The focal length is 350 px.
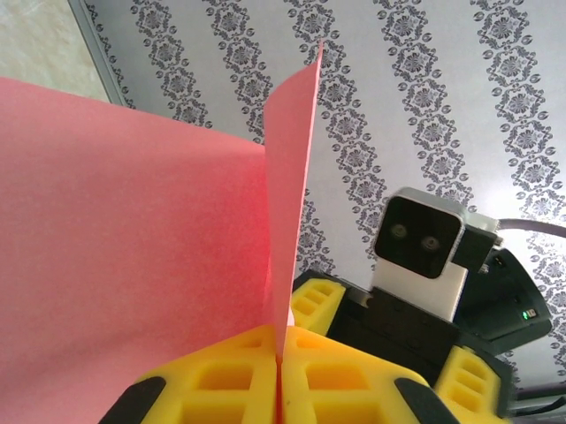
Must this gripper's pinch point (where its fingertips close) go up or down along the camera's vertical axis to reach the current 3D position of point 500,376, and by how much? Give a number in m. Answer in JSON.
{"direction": "down", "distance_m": 0.032}

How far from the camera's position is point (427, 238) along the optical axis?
6.99 inches

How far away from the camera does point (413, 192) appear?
0.186 metres

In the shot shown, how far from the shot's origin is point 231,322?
16.9 centimetres

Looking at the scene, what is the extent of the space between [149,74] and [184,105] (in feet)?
0.284

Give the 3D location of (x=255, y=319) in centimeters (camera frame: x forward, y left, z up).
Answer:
(17.0, 1.1, -5.1)

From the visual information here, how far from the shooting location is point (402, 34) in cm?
55.2

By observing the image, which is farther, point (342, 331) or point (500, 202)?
point (500, 202)

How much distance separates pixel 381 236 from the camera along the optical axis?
191 millimetres

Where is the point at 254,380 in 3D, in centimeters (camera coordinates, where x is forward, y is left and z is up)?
(6.3, 0.4, -3.0)

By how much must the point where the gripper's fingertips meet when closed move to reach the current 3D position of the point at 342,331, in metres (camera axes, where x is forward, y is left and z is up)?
(0.102, -0.036, -0.031)

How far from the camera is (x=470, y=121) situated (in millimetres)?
564

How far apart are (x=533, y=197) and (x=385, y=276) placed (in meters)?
0.531

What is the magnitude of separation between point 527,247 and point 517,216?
0.201 ft

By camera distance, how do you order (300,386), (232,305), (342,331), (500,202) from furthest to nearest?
(500,202) → (342,331) → (232,305) → (300,386)

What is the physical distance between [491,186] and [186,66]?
1.879 ft

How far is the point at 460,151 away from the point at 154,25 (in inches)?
22.82

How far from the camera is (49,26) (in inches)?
18.41

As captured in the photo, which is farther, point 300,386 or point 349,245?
point 349,245

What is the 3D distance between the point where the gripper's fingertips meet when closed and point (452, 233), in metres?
0.117

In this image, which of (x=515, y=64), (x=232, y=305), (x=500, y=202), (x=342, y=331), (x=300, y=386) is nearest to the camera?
(x=300, y=386)

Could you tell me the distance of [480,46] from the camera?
0.536 metres

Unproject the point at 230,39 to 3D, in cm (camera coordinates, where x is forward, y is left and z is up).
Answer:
(60.4, 8.2, 30.7)

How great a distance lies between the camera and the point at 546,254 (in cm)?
59.5

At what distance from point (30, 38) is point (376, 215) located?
572 millimetres

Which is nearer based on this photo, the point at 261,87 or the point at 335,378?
the point at 335,378

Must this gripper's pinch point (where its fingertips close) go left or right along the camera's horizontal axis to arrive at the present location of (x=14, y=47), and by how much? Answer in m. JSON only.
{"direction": "left", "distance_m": 0.309}
